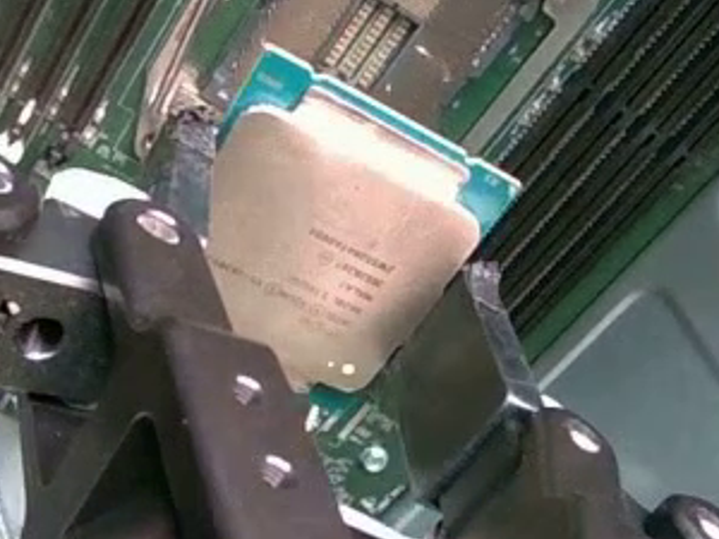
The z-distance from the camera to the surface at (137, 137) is 22 cm.
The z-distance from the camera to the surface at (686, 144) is 23 cm.
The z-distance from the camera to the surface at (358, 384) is 16 cm.
